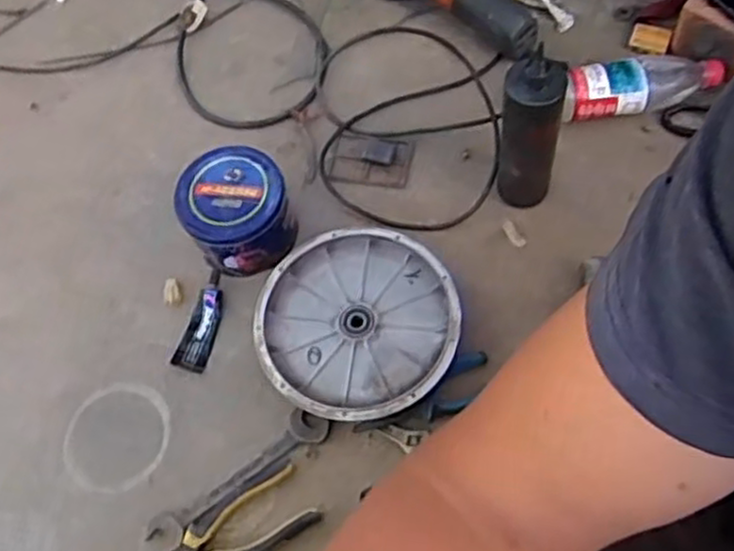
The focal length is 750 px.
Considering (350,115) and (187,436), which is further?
(350,115)

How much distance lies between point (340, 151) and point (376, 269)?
0.596 feet

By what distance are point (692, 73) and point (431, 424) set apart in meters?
0.497

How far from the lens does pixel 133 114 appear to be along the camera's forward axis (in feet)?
3.284

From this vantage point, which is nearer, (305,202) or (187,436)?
(187,436)

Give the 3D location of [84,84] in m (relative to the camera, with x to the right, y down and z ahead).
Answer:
(-0.388, -0.262, 1.024)

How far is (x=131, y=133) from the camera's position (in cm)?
99.2

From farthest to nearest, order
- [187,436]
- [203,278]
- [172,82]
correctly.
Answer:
[172,82] → [203,278] → [187,436]

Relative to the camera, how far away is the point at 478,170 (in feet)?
2.884

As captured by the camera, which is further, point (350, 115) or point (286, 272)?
point (350, 115)

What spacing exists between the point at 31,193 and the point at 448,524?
0.821 m

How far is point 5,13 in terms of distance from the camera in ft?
3.533

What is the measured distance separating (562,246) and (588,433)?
0.551 meters

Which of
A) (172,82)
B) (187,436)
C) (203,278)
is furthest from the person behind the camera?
(172,82)

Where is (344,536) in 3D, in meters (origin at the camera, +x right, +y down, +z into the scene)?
(-0.010, 0.116, 0.334)

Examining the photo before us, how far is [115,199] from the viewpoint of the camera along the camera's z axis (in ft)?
3.144

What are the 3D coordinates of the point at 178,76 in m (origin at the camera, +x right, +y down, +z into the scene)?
(-0.255, -0.268, 1.012)

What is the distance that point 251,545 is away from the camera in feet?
2.360

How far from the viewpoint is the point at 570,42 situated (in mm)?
931

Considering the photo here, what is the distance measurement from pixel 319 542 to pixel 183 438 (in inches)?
7.20

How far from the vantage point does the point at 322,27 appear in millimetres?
1007

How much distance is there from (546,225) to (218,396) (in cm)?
40.7

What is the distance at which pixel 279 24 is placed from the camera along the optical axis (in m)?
1.016
